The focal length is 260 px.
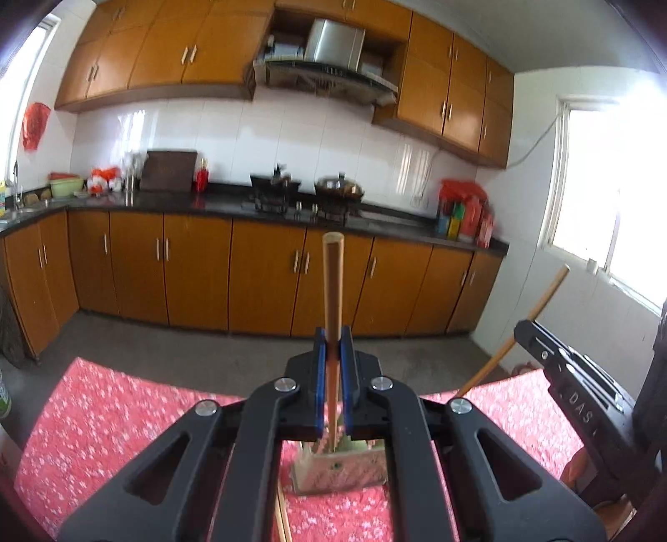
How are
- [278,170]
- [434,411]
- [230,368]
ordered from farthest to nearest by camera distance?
[278,170]
[230,368]
[434,411]

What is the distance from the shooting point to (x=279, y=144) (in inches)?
63.02

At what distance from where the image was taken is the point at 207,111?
1.381 m

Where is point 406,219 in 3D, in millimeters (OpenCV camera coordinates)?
(602, -429, 2016)

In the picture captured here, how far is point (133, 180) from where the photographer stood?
4.339 ft

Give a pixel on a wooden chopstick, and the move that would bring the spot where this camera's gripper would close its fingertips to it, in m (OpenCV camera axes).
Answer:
(334, 284), offset (0.001, -0.030, -0.037)

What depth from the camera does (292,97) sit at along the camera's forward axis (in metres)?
1.488

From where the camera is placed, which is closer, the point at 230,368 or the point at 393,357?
the point at 230,368

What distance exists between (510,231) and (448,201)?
1.916ft

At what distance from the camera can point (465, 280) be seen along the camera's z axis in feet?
5.553

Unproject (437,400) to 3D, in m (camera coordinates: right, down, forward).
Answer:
(0.218, 0.267, 0.456)

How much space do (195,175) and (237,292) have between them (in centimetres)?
92.1

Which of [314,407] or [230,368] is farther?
[230,368]

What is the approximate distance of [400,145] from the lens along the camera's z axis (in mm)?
1797

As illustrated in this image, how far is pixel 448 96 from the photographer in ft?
4.430

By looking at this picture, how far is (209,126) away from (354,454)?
192.4 centimetres

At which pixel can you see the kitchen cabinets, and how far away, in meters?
[258, 271], 1.323 meters

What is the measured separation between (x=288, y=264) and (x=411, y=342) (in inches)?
42.66

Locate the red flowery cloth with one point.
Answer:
(104, 417)

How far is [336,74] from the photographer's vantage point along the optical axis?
1117 millimetres
